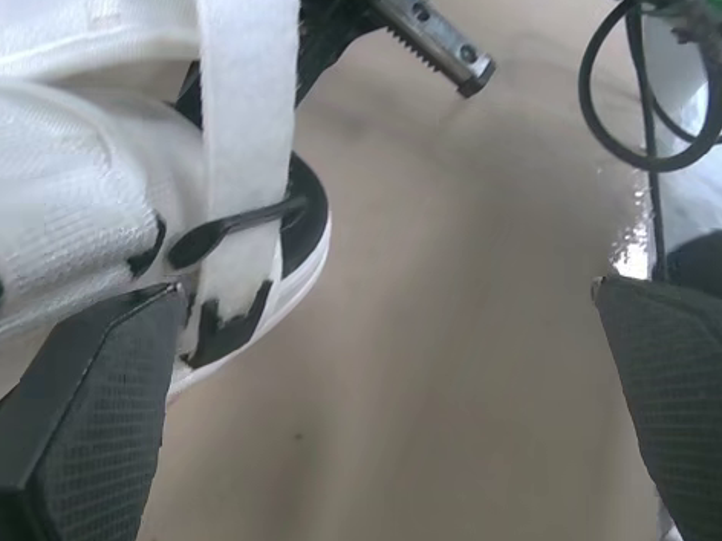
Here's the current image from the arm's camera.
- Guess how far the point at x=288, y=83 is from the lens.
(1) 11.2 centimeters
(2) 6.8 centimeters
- 1
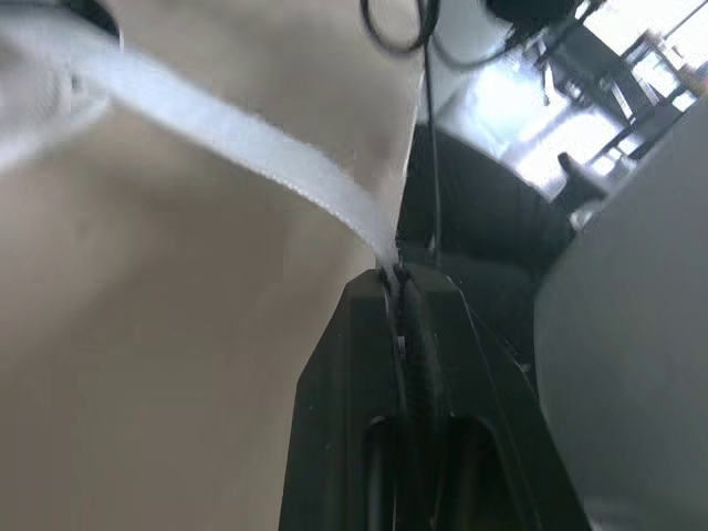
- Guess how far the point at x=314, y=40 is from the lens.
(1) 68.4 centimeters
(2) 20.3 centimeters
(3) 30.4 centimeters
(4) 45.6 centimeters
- 3
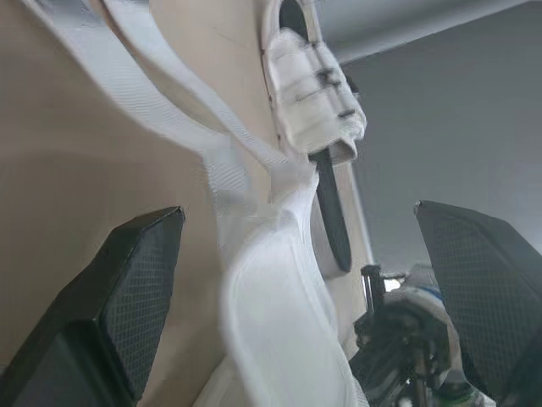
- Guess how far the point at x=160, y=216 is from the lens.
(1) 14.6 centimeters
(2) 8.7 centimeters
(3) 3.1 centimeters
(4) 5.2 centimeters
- 2
